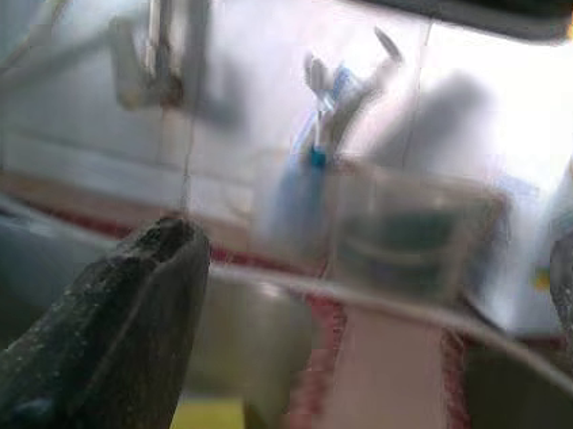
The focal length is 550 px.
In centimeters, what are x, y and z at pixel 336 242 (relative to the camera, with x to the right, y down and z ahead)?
(3.7, 2.0, 39.5)

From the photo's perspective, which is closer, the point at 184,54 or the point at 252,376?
the point at 252,376

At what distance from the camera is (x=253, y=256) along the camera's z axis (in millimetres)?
449

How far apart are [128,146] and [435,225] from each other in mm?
304

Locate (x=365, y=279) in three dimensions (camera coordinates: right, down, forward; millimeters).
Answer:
(56, 46, 381)

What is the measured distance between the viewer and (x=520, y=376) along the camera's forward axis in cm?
38.5

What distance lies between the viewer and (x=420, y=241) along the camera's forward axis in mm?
362

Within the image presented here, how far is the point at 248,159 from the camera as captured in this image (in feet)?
1.636

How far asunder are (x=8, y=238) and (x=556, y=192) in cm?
42.5

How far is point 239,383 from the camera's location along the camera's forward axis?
0.449 meters

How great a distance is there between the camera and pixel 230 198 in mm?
511

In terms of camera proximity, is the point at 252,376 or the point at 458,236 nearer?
the point at 458,236

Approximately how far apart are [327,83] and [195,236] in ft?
0.989

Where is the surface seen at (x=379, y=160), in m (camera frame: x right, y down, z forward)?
(0.082, -0.047, 0.468)

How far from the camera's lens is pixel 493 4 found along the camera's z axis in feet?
1.265

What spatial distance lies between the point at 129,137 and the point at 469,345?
1.150ft

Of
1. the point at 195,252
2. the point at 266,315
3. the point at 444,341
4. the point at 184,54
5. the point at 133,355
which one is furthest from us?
the point at 184,54

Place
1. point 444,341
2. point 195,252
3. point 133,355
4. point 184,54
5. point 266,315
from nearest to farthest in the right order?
point 133,355 → point 195,252 → point 444,341 → point 266,315 → point 184,54

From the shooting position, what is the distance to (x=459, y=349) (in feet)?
1.194

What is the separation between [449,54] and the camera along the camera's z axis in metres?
0.434

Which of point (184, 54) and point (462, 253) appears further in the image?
point (184, 54)

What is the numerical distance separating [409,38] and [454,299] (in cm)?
21.3

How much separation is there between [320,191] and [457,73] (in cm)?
15.0
